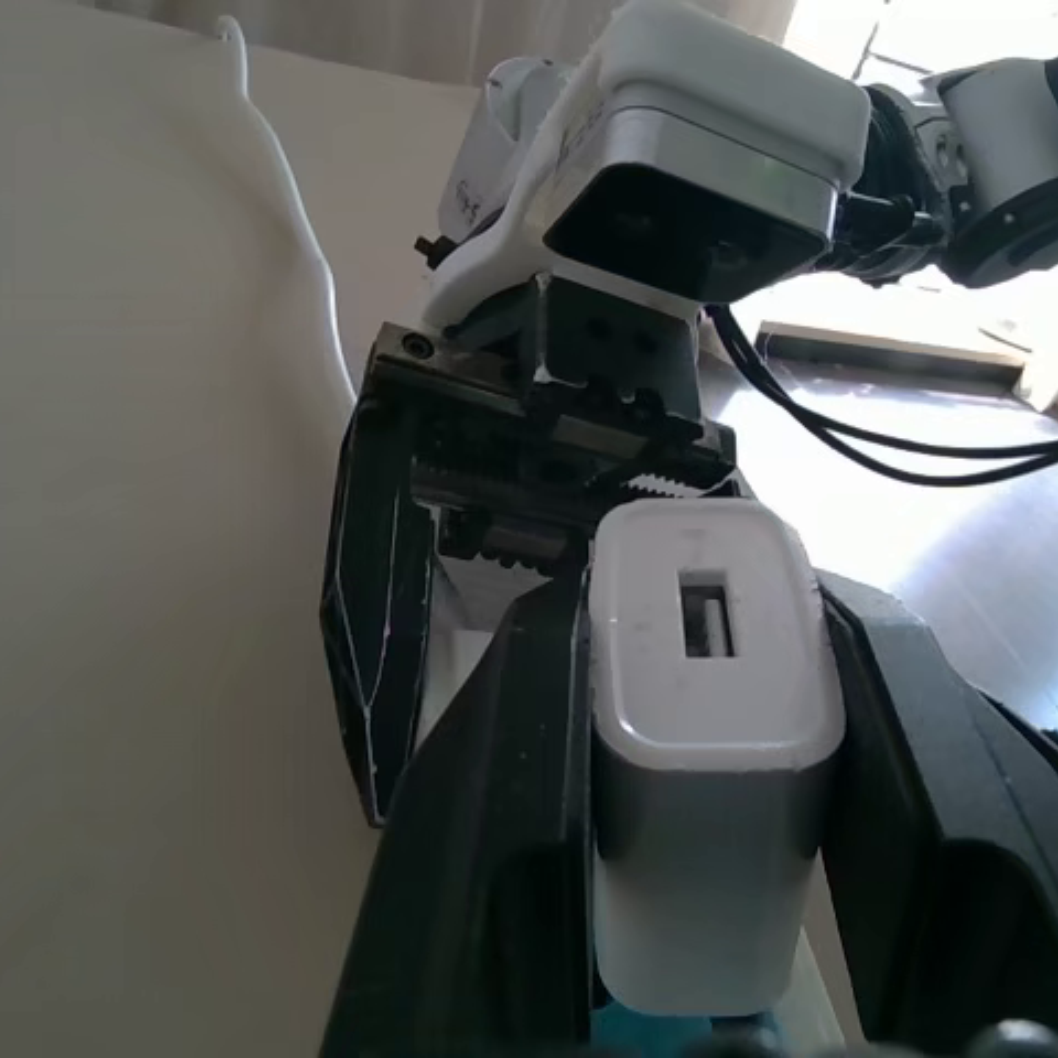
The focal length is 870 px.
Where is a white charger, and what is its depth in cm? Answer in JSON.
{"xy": [706, 761], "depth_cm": 7.1}
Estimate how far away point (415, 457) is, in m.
0.163
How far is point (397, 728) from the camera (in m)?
0.129
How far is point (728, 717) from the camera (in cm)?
7.3
